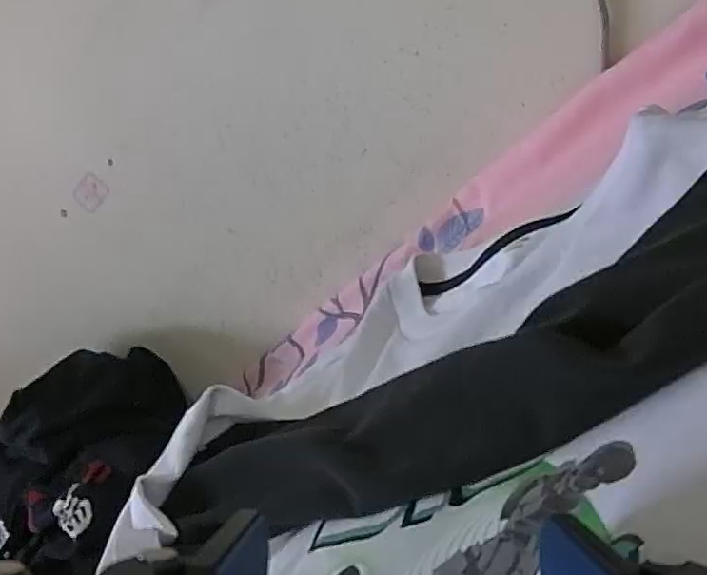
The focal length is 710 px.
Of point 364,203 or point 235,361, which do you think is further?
point 235,361

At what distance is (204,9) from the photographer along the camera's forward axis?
1.440 ft

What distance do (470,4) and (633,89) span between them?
0.108 meters

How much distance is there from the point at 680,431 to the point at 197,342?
1.604 ft

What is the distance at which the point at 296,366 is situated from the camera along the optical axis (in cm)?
54.5

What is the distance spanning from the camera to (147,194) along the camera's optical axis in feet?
1.737

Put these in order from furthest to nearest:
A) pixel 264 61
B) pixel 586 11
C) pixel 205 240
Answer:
pixel 205 240
pixel 264 61
pixel 586 11

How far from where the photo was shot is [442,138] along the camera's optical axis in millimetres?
448

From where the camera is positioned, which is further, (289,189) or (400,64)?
(289,189)

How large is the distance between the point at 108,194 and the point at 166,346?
147 mm

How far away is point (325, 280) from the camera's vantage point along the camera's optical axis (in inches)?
20.99

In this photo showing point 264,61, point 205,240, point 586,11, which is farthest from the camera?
point 205,240

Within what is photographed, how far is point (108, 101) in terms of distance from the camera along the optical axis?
49.4 cm

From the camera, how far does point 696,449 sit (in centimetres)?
15.0

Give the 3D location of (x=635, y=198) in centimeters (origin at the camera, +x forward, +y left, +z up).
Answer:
(26.5, -11.2, 3.7)

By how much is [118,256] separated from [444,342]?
0.343 metres

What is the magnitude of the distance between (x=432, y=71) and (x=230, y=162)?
160mm

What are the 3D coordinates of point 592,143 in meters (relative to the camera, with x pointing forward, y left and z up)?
(0.389, -0.138, 0.086)

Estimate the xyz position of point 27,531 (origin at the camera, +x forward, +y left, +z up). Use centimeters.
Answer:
(49.6, 26.4, -18.8)

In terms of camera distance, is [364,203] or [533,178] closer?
[533,178]

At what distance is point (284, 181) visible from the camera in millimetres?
495

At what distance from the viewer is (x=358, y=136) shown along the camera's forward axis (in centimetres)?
46.2
